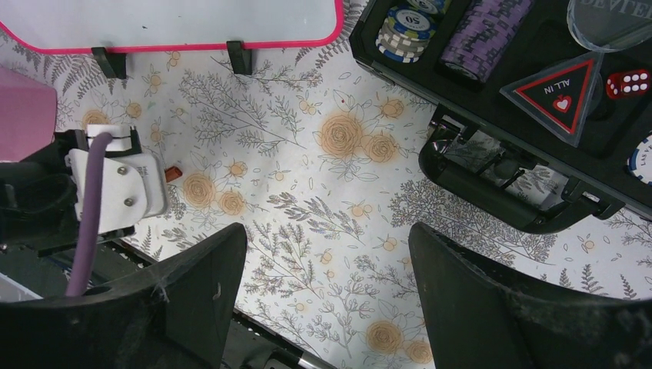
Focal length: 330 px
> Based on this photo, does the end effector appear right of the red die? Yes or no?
No
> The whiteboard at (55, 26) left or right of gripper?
Left
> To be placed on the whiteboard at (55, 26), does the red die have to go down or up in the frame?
Up
